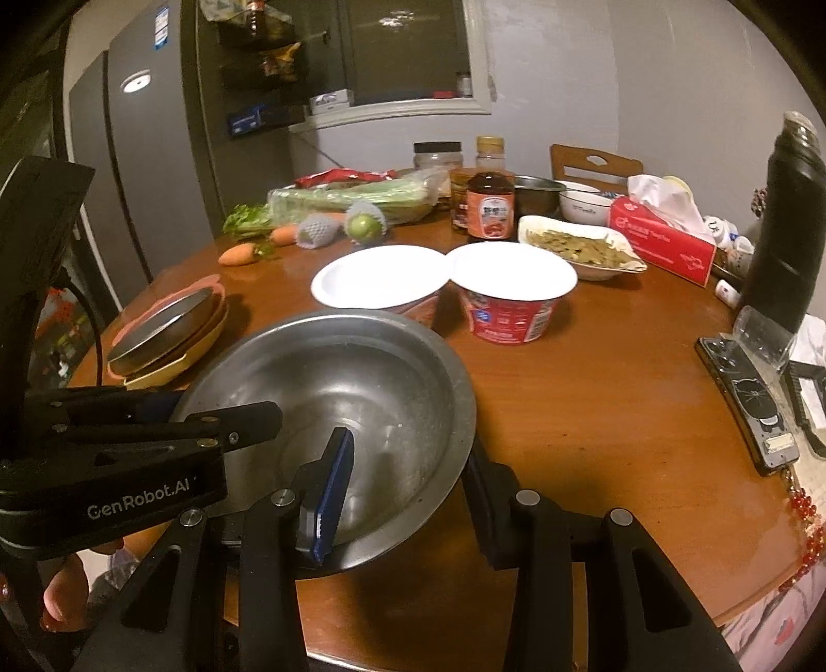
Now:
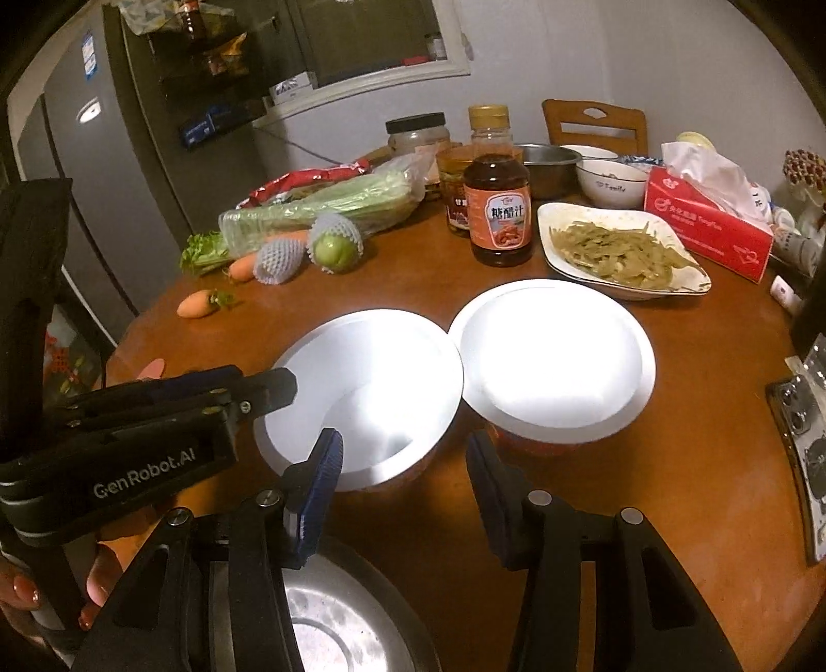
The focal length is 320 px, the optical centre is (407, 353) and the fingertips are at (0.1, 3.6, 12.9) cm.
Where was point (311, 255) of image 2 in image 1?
[345, 228]
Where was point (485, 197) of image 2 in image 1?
[480, 199]
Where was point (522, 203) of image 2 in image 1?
[506, 206]
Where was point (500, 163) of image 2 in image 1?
[494, 176]
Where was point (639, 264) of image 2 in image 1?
[591, 256]
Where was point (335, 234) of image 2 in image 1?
[367, 214]
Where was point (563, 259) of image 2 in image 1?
[532, 246]
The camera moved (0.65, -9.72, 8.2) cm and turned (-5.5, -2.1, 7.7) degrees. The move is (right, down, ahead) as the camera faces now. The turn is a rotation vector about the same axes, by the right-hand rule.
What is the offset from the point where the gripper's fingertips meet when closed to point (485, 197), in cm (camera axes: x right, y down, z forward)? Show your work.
In image 1: (480, 199)
Lens distortion: too large to triangulate
Estimated depth ≈ 24.0 cm
Right of the camera ≈ 6.5 cm
Down from the camera ≈ -13.1 cm
Offset = (right, down, depth) - fingertips = (6.5, -13.1, 24.0) - (0.1, 3.6, 12.9) = (6.4, -16.7, 11.1) cm
If I closed now, would that point be between the fingertips? no
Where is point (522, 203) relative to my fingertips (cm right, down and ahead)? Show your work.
In image 1: (506, 206)
Lens distortion: too large to triangulate
Estimated depth ≈ 23.9 cm
Right of the camera ≈ 9.9 cm
Down from the camera ≈ -12.9 cm
Offset = (right, down, depth) - fingertips = (9.9, -12.9, 23.9) - (0.1, 3.6, 12.9) = (9.8, -16.5, 11.0) cm
If I closed now, would that point be between the fingertips? no
